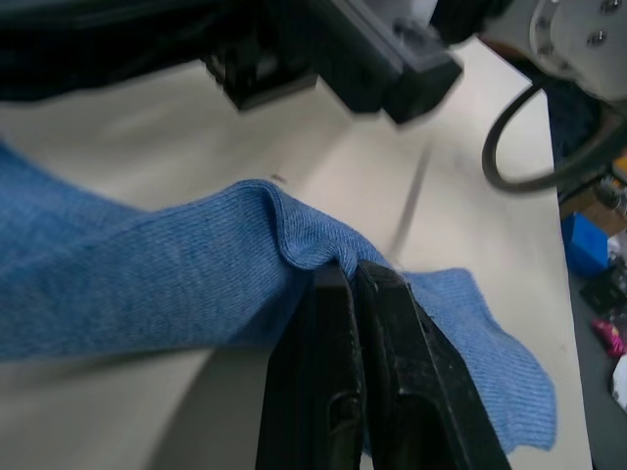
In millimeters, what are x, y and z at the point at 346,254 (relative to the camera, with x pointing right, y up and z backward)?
(8, -5, -91)

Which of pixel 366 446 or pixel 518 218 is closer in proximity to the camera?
pixel 366 446

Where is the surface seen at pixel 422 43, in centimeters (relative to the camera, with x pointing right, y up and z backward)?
(2.2, 3.8, -7.6)

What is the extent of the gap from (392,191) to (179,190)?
10.4 cm

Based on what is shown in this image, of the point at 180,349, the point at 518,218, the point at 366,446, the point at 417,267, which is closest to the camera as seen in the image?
the point at 366,446

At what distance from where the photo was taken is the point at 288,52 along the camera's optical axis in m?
0.104

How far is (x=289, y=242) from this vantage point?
0.095 m

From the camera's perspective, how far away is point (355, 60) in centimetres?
7.8

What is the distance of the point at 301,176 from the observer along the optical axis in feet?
0.513

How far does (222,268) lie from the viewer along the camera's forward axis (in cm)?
8.3

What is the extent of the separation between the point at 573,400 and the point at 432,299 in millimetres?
85

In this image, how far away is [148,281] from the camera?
0.238 ft

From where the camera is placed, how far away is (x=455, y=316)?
0.404 ft

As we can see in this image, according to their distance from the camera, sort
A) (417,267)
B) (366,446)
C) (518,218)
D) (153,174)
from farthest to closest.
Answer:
(518,218) > (417,267) > (153,174) > (366,446)

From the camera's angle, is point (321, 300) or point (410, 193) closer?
point (321, 300)

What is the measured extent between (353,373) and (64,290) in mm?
50

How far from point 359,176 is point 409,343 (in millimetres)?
122

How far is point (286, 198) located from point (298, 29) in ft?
0.132

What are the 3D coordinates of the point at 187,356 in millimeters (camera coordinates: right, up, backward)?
(-27, -27, -84)

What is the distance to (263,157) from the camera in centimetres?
15.1

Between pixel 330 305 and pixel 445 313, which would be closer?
pixel 330 305

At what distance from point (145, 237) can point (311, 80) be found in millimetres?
71

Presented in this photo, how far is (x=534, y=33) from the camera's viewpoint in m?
0.151
